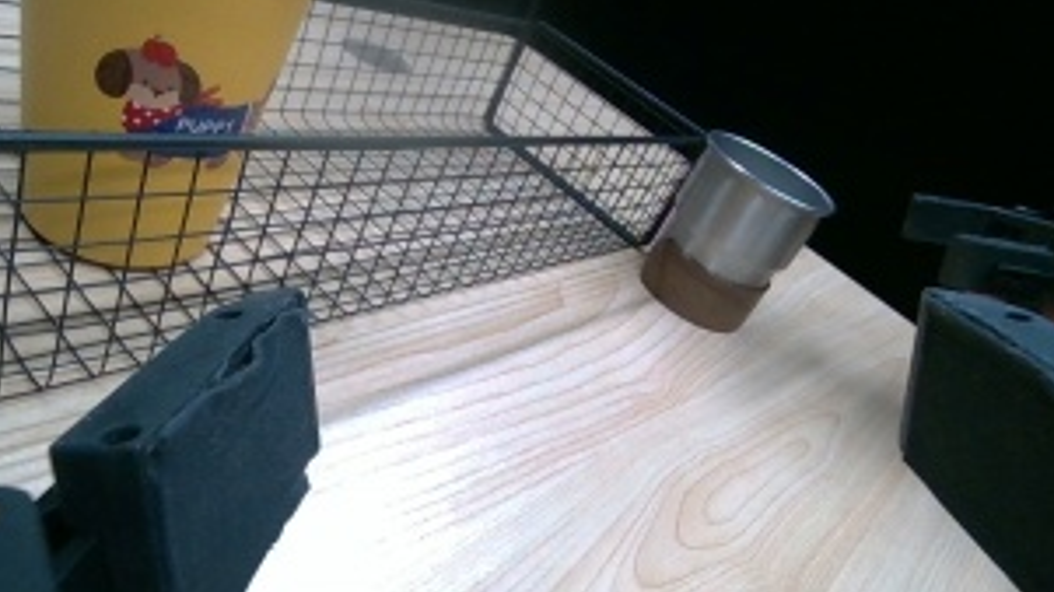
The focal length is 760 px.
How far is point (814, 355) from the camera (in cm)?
45.0
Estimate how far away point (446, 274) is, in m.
0.337
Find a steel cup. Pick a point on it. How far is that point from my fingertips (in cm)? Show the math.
Where the fingertips would meet: pixel (605, 331), depth ≈ 11.2 cm
Steel cup: pixel (733, 232), depth ≈ 38.4 cm
Forward = object depth - fingertip depth = 38.4 - 11.2 = 27.2 cm
Right of the fingertips ≈ 9.1 cm
Down from the fingertips ≈ -3.3 cm
Distance = sqrt(forward^2 + right^2 + down^2) = sqrt(27.2^2 + 9.1^2 + (-3.3)^2) = 28.9 cm
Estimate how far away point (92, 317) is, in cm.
22.7
